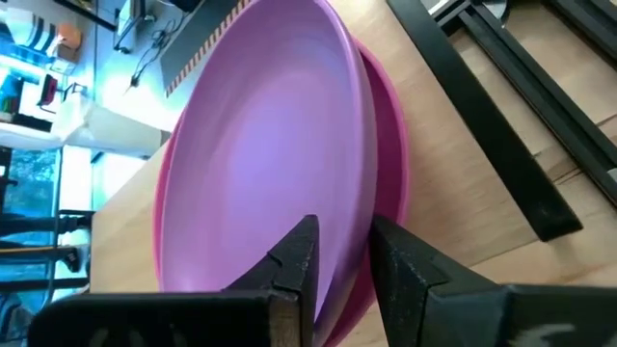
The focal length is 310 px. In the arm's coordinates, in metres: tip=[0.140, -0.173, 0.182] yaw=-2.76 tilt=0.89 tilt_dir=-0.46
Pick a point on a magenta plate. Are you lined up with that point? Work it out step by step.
Magenta plate: at (387, 173)
Spot straight below the gripper: (378, 232)
Error right in the image ≈ 0.007 m
Error up in the image ≈ 0.022 m
Image right, in the arm's axes = (cos(yaw), sin(yaw)) = (cos(-2.76), sin(-2.76)) = (-0.928, -0.372)
Image up, in the arm's axes = (-sin(yaw), cos(yaw)) = (0.372, -0.928)
Move = error right × image right + error up × image up = 0.007 × (-0.928, -0.372) + 0.022 × (0.372, -0.928) = (0.002, -0.023) m
Goal = tip + move = (0.140, -0.173) + (0.002, -0.023) = (0.142, -0.196) m
Length of the move = √(0.002² + (-0.023)²) = 0.023 m
Lined up (within 0.02 m)? 0.023 ≥ 0.02, so no
